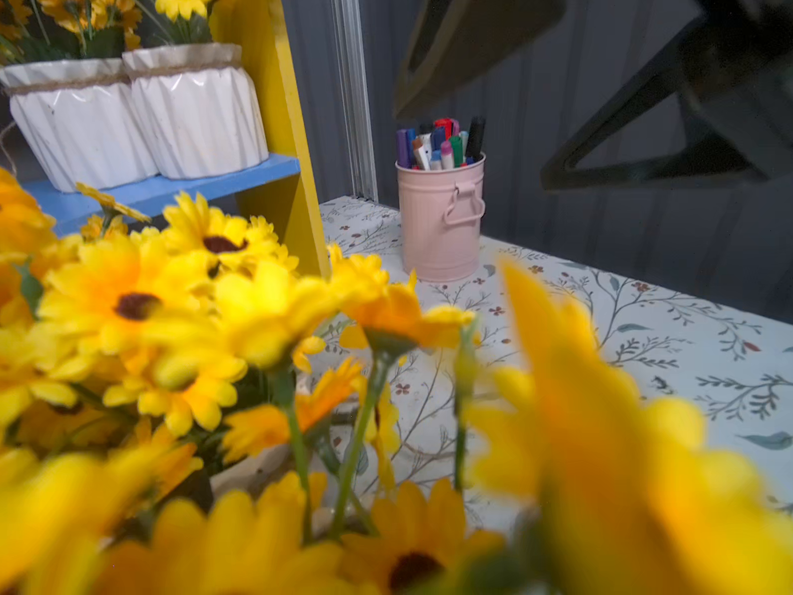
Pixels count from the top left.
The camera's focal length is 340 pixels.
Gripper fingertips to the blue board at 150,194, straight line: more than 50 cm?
No
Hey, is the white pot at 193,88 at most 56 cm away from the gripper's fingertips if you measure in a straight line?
Yes
